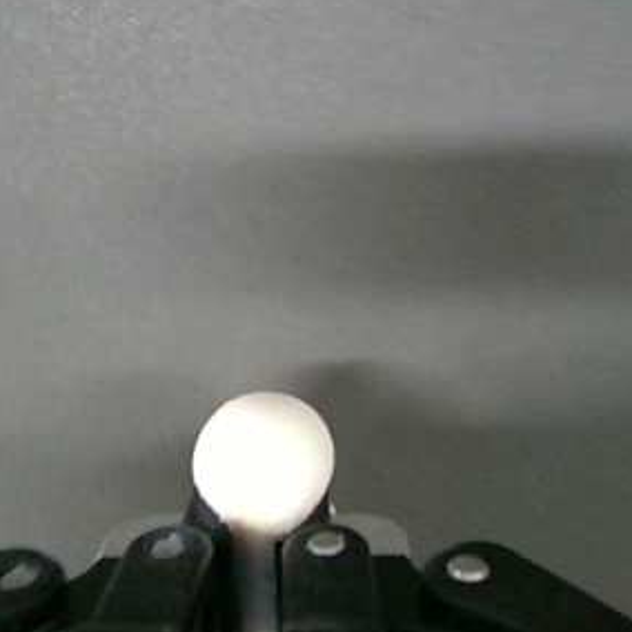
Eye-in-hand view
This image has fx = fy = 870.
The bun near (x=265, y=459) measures 23 mm across.
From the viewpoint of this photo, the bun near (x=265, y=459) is 133 mm away.
